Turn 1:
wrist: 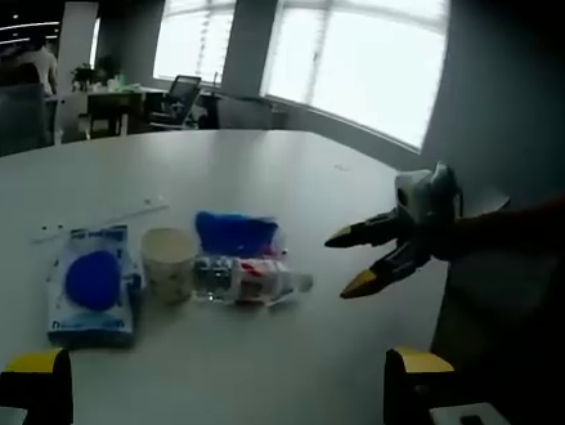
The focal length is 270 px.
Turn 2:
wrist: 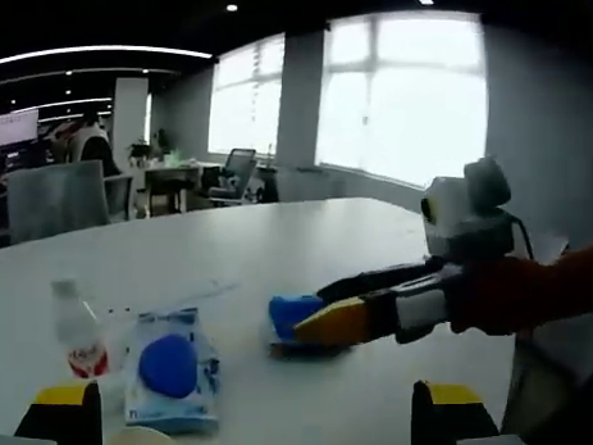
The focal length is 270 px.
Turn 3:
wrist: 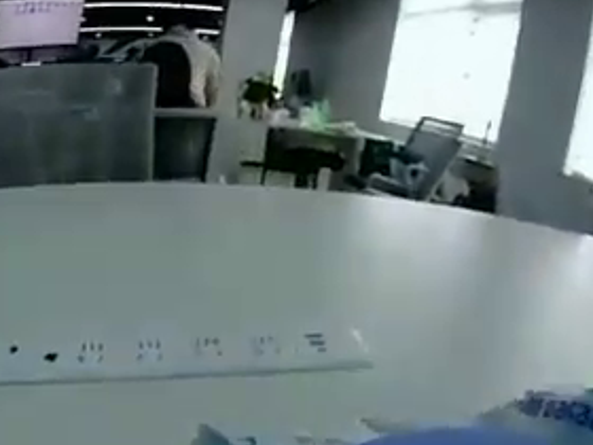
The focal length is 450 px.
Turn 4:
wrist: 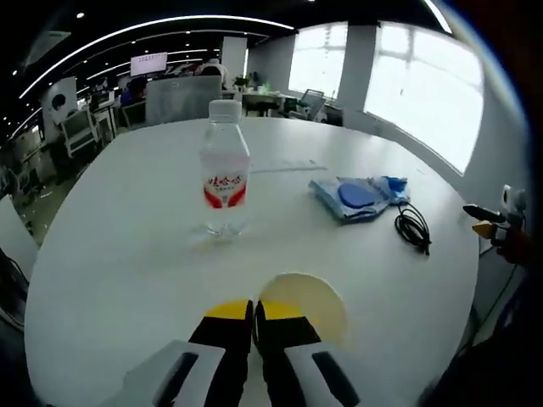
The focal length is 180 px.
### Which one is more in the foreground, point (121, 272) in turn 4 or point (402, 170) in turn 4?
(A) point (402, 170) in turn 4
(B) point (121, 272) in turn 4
(B) point (121, 272) in turn 4

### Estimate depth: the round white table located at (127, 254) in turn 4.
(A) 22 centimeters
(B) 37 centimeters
(A) 22 centimeters

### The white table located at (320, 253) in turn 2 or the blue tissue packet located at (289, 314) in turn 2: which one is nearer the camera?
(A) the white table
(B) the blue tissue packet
(B) the blue tissue packet

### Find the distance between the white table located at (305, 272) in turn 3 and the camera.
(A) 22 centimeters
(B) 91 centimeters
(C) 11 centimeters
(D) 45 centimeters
(D) 45 centimeters

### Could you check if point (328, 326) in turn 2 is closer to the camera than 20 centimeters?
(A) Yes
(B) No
(A) Yes

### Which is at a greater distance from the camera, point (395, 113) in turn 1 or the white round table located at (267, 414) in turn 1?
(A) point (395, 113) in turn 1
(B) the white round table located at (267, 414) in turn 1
(A) point (395, 113) in turn 1

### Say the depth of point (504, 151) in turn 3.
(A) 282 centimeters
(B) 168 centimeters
(A) 282 centimeters

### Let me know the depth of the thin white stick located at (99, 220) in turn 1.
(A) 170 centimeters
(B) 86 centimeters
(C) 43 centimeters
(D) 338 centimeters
(C) 43 centimeters

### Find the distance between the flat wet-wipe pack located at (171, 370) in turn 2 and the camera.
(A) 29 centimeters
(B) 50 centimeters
(A) 29 centimeters

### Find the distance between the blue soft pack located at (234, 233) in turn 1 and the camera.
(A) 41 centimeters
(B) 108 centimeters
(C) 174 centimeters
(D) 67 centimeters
(A) 41 centimeters

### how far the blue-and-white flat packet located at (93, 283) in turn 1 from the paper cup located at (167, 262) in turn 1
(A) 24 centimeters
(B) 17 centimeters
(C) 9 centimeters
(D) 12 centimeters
(D) 12 centimeters

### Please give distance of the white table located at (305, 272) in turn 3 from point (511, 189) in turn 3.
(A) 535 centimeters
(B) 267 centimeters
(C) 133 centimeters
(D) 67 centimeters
(B) 267 centimeters

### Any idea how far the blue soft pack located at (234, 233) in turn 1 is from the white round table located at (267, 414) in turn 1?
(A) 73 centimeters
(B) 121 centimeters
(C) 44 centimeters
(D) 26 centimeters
(D) 26 centimeters

